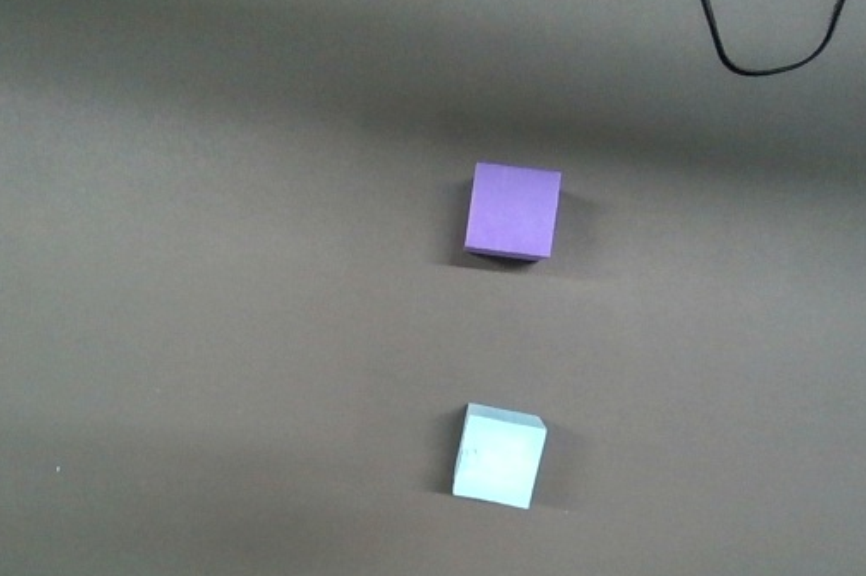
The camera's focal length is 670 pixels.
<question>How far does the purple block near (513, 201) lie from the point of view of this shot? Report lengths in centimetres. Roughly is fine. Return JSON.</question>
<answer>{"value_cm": 46}</answer>
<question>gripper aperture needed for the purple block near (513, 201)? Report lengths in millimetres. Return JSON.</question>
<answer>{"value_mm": 60}</answer>
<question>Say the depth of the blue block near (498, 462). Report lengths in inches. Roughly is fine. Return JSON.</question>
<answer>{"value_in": 19}</answer>
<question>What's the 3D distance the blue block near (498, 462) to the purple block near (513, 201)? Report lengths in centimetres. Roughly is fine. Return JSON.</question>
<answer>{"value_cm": 19}</answer>
